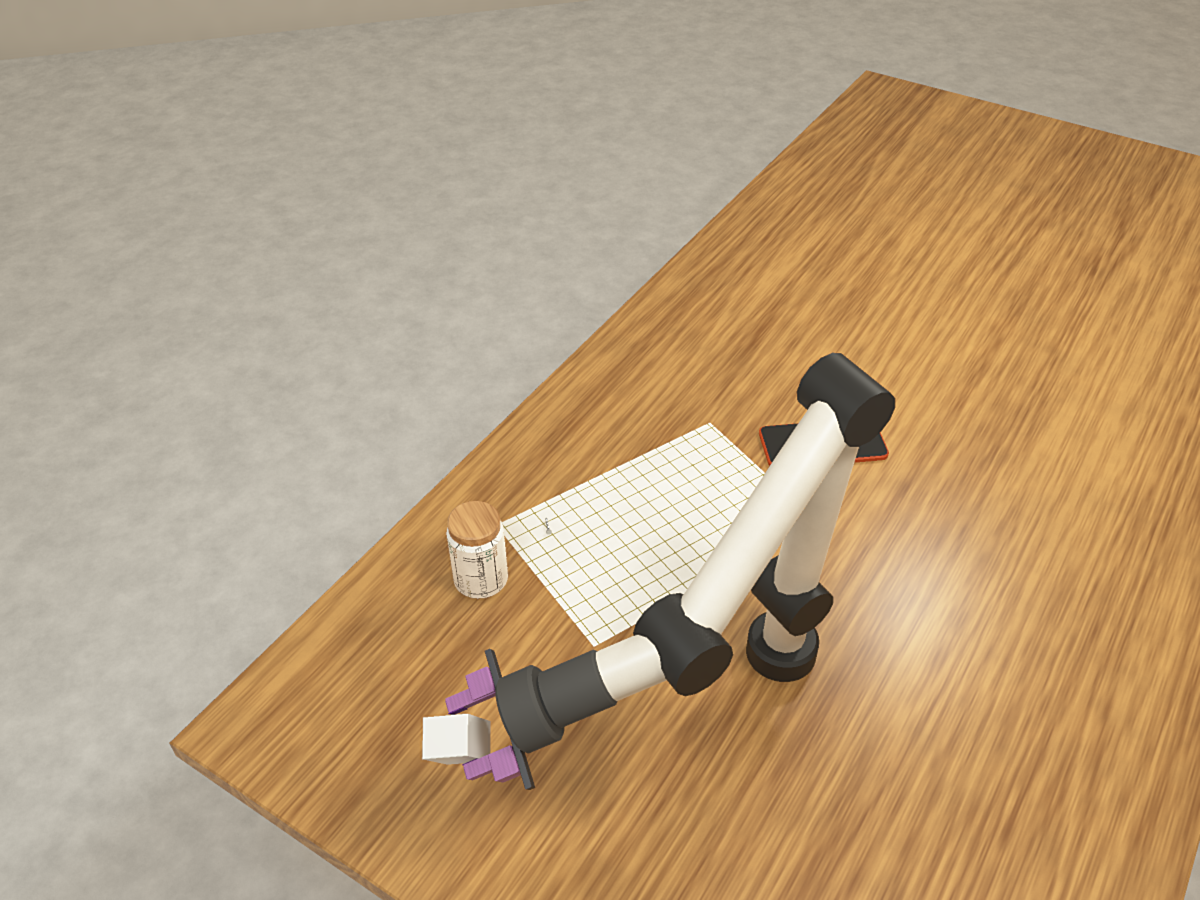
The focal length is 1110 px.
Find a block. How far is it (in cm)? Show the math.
Position in the image: (455, 738)
Opposite edges: (423, 739), (490, 739)
Size in the image = 490 - 423 = 67 px
Physical size ≈ 5.9 cm
Depth = focal length · physical size / size in the image = 1110 · 5.9 / 67 = 97.7 cm
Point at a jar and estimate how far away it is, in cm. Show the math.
Position in the image: (477, 549)
Opposite edges: (472, 501), (481, 597)
Size in the image = √((481 - 472)² + (597 - 501)²) = 96 px
Physical size ≈ 11.4 cm
Depth = focal length · physical size / size in the image = 1110 · 11.4 / 96 = 131.8 cm
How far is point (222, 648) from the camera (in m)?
1.972
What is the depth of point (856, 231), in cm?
181.6
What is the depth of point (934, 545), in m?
1.330
